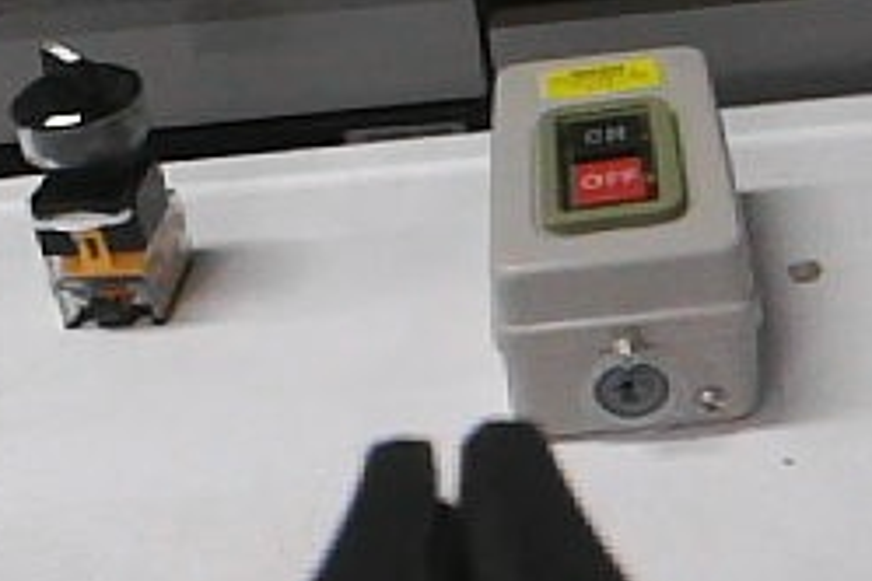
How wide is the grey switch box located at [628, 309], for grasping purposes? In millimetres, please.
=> I'd put it at 56 millimetres.
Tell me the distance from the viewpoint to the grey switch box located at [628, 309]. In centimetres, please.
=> It's roughly 37.5 centimetres from the lens.
